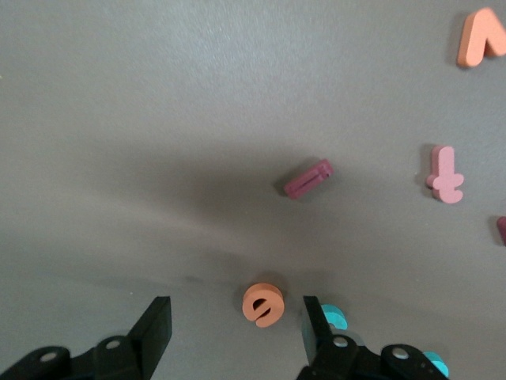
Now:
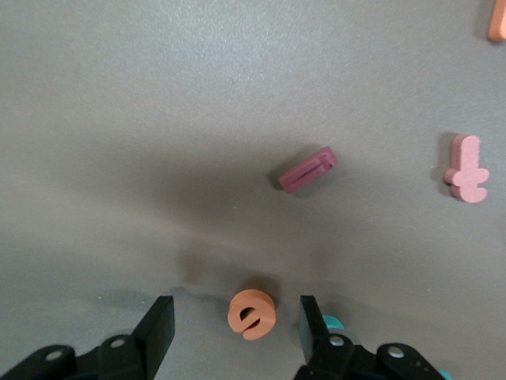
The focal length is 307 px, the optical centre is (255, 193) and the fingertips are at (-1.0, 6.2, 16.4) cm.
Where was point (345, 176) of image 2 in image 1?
[340, 184]
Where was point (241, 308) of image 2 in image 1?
[254, 299]
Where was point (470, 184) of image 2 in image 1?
[448, 187]
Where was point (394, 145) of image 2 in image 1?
[381, 155]
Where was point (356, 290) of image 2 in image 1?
[355, 282]
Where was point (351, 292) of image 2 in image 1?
[351, 284]
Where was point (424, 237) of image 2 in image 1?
[411, 234]
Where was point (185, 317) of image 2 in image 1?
[198, 305]
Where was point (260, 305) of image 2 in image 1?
[270, 296]
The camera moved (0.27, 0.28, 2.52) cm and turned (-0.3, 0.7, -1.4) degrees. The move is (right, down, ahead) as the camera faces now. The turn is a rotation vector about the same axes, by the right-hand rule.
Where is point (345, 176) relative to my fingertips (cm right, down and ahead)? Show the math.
Match in image 1: (340, 184)
Lens distortion: small
Without the rotation = (340, 184) rotated by (0.3, -0.7, 1.4) degrees = (336, 184)
Shift in x = 336 - 345 = -9 px, too small to triangulate
Depth ~ 14.9 cm
Right of the camera = (x - centre x) * depth / focal length = (345 - 255) * 14.9 / 307 = 4.4 cm
Down from the camera = (y - centre y) * depth / focal length = (176 - 193) * 14.9 / 307 = -0.8 cm
From the fingertips = (right, down, depth) - fingertips = (4.4, -0.8, 14.9) - (-1.0, 6.2, 16.4) = (5.4, -7.0, -1.5) cm
If I closed now, would that point be between the fingertips? no
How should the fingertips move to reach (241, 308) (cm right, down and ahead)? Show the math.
Match in image 1: (254, 299)
Lens distortion: small
Without the rotation = (254, 299) rotated by (0.3, -0.7, 1.4) degrees = (248, 297)
Shift in y = 297 - 308 = -11 px
Pixels from centre = 297 - 193 = 104 px
Depth = (focal length * move down - pixels from centre * move ahead) / shift = (307 * 0.28 - 104 * 2.52) / (-11) = (85.96 - 262.08) / (-11) = -176.12 / (-11) = 16.0 cm
Right of the camera = (x - centre x) * depth / focal length = (241 - 255) * 16.0 / 307 = -0.7 cm
Down from the camera = (y - centre y) * depth / focal length = (308 - 193) * 16.0 / 307 = 6.0 cm
From the fingertips = (right, down, depth) - fingertips = (-0.7, 6.0, 16.0) - (-1.0, 6.2, 16.4) = (0.3, -0.2, -0.4) cm
If I closed now, would that point be between the fingertips? yes
